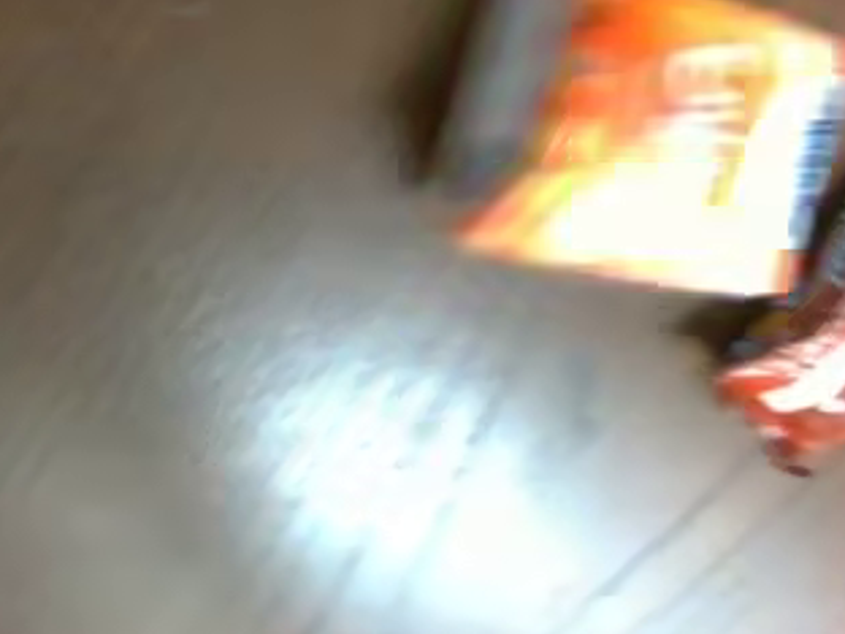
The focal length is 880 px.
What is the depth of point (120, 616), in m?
0.196
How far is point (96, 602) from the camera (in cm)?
19.3
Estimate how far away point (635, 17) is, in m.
0.151
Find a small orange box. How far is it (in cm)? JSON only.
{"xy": [654, 98], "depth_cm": 15.5}
